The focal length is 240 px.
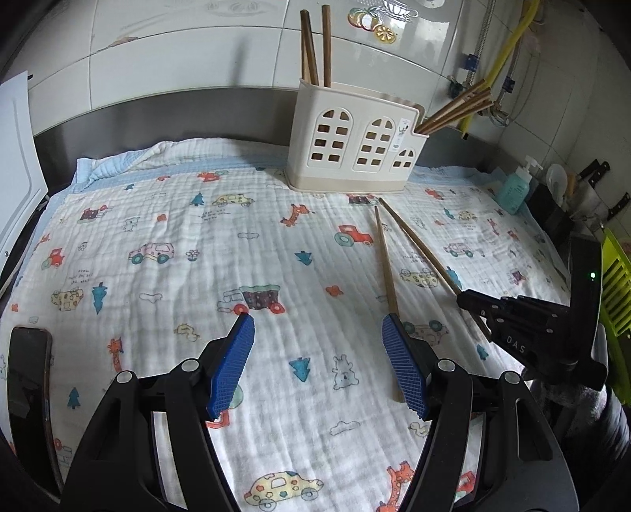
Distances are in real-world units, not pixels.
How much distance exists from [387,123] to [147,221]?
0.309 m

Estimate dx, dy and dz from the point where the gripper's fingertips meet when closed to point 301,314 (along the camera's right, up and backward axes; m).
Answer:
(-0.013, -0.013, -0.063)

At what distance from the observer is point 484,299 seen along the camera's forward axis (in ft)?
0.640

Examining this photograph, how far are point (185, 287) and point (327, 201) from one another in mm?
202

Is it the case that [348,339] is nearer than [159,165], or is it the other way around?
[348,339]

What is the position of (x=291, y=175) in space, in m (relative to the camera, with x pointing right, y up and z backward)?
(-0.036, 0.108, -0.315)

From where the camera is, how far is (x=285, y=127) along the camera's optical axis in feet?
1.188

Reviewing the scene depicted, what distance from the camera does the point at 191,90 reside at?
26.5cm

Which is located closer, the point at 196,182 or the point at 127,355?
the point at 127,355

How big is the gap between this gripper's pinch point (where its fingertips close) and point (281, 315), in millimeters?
66

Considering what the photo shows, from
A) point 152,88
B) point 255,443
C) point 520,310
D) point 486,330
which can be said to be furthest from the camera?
point 152,88

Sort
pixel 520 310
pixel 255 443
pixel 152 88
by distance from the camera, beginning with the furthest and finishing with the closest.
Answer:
pixel 152 88 → pixel 520 310 → pixel 255 443

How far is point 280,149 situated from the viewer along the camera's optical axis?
373 millimetres

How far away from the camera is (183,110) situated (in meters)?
0.282

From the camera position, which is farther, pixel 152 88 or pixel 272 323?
pixel 152 88

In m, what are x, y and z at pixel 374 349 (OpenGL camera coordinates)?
(0.045, -0.077, -0.182)

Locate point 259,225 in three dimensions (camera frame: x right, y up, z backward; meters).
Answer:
(-0.062, 0.031, -0.251)

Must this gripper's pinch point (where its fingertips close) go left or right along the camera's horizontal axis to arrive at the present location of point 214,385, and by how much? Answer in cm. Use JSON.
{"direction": "left", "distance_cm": 3.4}

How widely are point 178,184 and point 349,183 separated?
0.769ft

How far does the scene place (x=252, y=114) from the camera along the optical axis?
1.071 feet

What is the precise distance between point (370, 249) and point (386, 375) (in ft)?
0.455

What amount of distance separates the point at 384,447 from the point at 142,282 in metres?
0.237

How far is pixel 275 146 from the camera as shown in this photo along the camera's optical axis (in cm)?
37.2

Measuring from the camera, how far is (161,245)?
0.680 feet

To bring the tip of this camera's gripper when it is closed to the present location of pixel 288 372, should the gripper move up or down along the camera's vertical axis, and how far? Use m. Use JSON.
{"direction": "down", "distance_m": 0.049}

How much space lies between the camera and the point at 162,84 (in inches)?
9.92

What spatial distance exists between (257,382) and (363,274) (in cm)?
14.1
